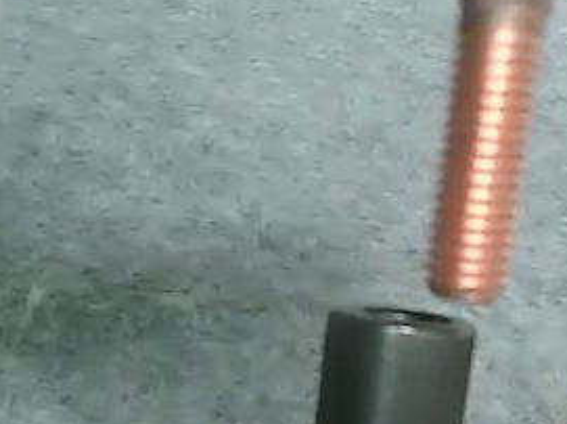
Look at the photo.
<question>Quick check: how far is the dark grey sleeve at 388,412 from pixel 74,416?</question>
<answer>The real-world distance between the dark grey sleeve at 388,412 and pixel 74,416 is approximately 0.183 m.</answer>
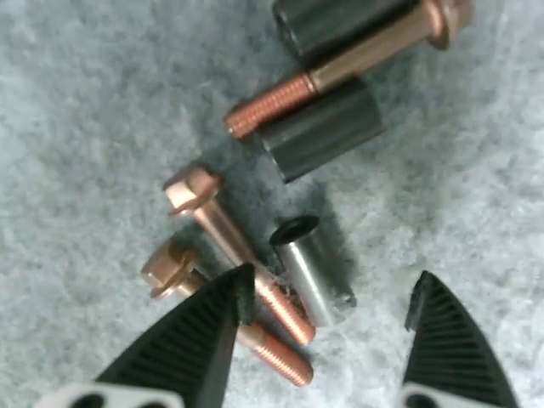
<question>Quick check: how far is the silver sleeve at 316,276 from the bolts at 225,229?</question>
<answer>The real-world distance between the silver sleeve at 316,276 and the bolts at 225,229 is approximately 0.032 m.</answer>
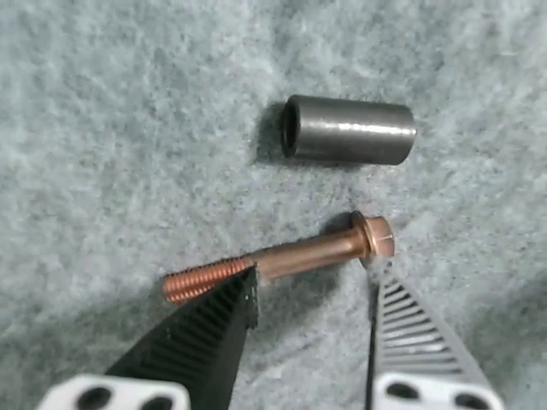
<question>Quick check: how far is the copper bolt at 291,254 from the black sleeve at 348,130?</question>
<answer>The real-world distance between the copper bolt at 291,254 and the black sleeve at 348,130 is approximately 0.042 m.</answer>
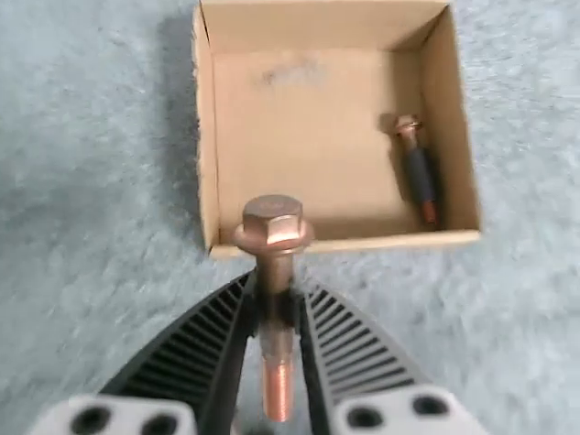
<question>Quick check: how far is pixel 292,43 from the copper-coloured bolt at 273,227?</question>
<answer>The real-world distance between pixel 292,43 and the copper-coloured bolt at 273,227 is approximately 0.211 m.</answer>
